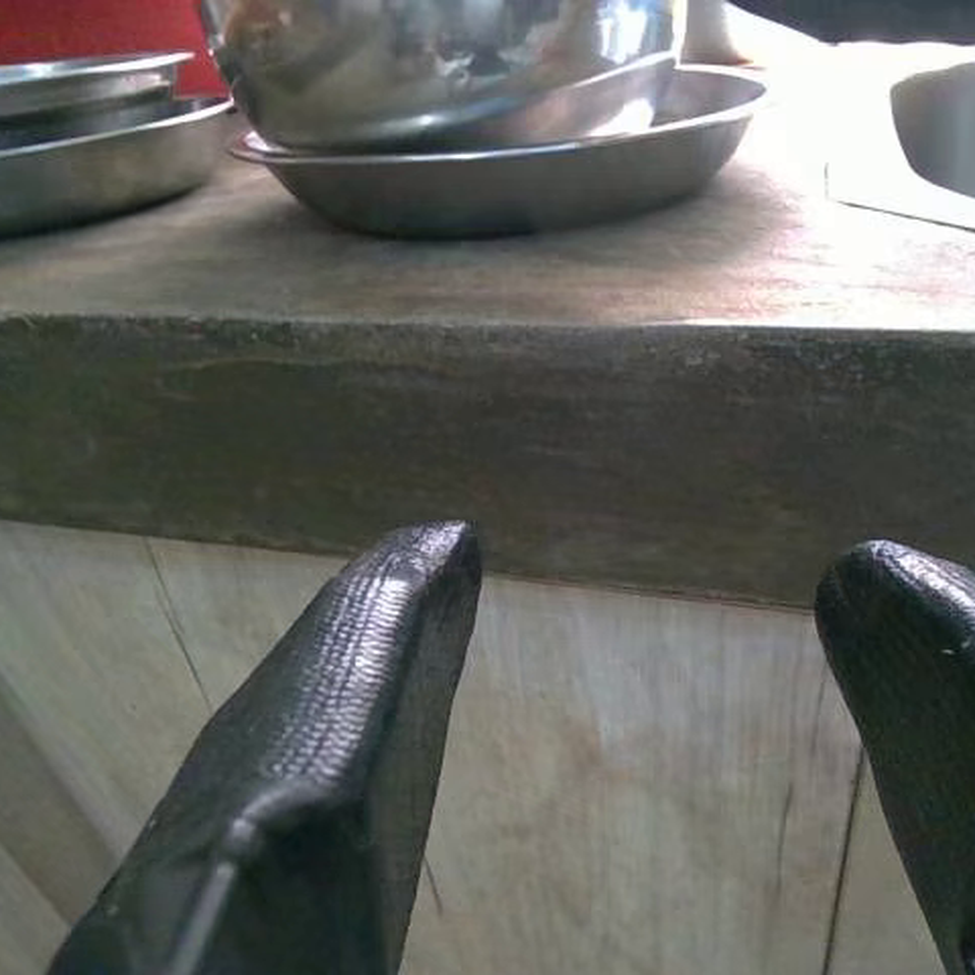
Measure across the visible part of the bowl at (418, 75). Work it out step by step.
Actual size ~ 13.8 cm
Endpoints: (222, 75), (669, 75)
Size in pixels = 669 - 222 = 447 px
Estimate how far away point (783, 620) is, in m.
0.24
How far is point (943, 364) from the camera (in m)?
0.17
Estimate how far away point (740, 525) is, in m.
0.20
